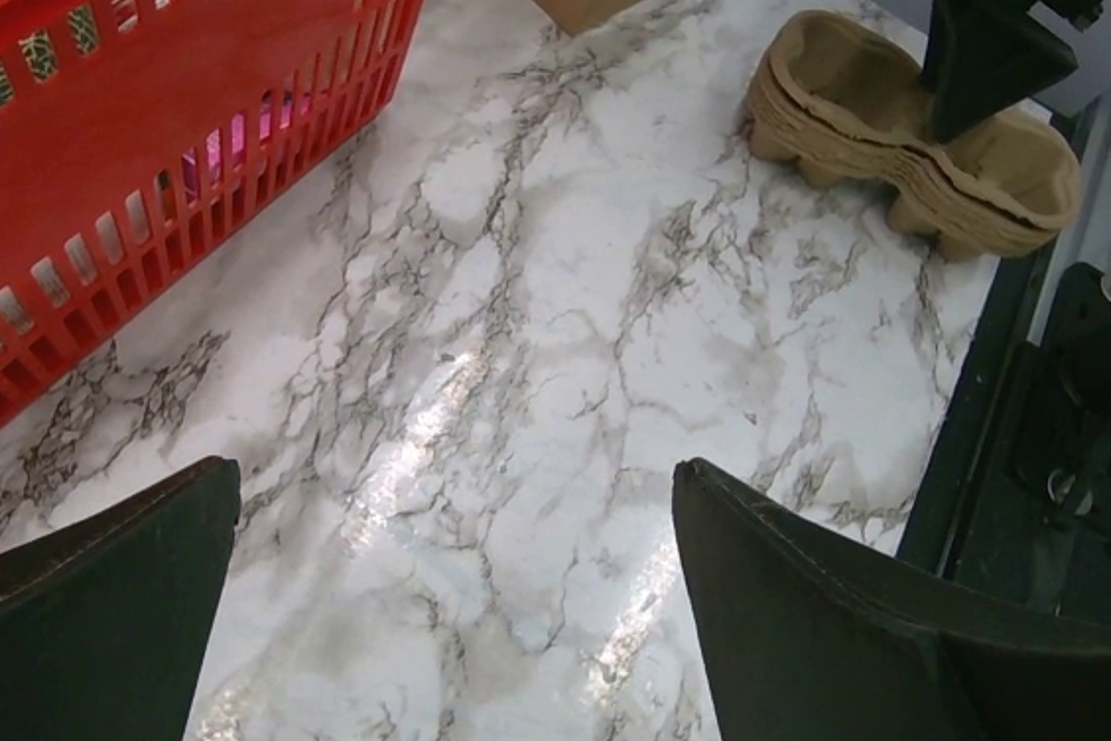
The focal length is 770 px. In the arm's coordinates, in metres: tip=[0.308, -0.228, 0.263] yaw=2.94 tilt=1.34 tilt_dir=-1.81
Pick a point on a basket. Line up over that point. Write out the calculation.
Basket: at (28, 229)
Going straight down, the gripper lands at: (381, 647)
Offset right in the picture ≈ -0.140 m
Offset up in the picture ≈ 0.120 m
Picture right, in the arm's axes = (cos(yaw), sin(yaw)) = (cos(2.94), sin(2.94)) = (-0.980, 0.200)
Picture up, in the arm's axes = (-sin(yaw), cos(yaw)) = (-0.200, -0.980)
Move = offset right × picture right + offset up × picture up = -0.140 × (-0.980, 0.200) + 0.120 × (-0.200, -0.980) = (0.113, -0.146) m
Goal = tip + move = (0.308, -0.228) + (0.113, -0.146) = (0.421, -0.374) m
Distance to move = √(0.113² + (-0.146)²) = 0.185 m
Lined up before moving (within 0.02 m)? 0.185 ≥ 0.02, so no
